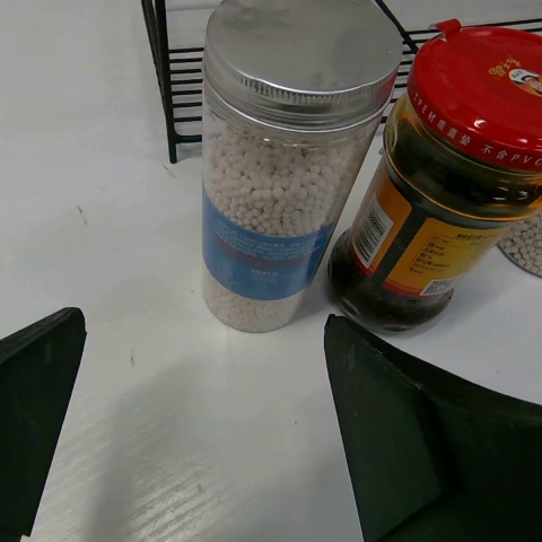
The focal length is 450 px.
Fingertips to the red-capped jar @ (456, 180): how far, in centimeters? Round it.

It measures 10 centimeters.

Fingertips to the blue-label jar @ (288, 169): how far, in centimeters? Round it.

It measures 6 centimeters.

